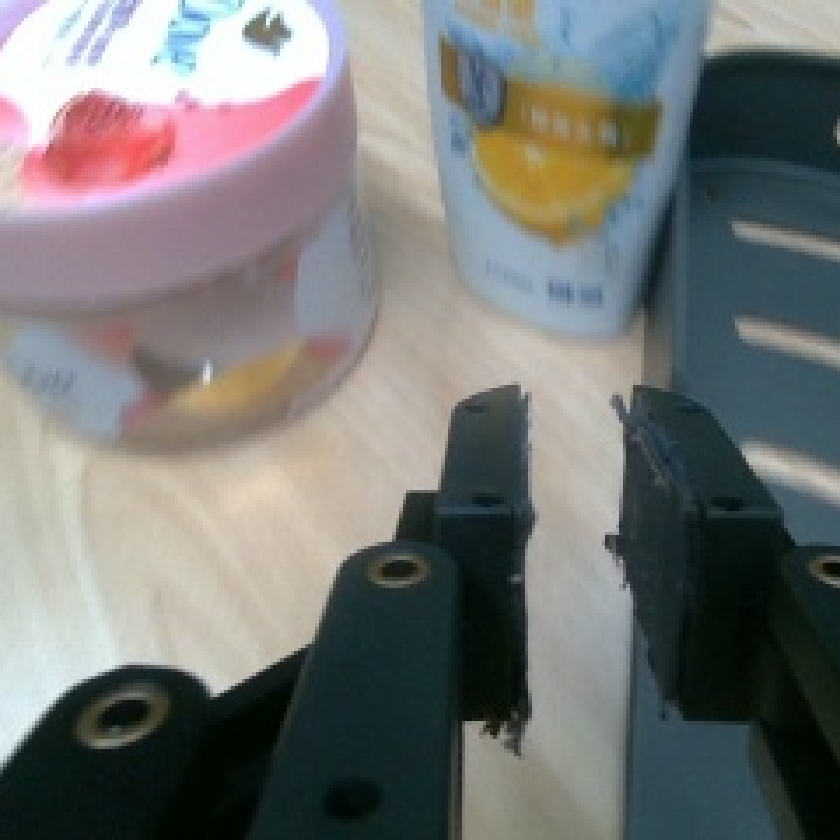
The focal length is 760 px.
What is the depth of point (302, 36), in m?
0.152
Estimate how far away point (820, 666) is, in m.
0.060
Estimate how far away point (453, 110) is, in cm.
16.4
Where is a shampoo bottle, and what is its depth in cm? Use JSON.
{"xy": [565, 141], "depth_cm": 15.3}
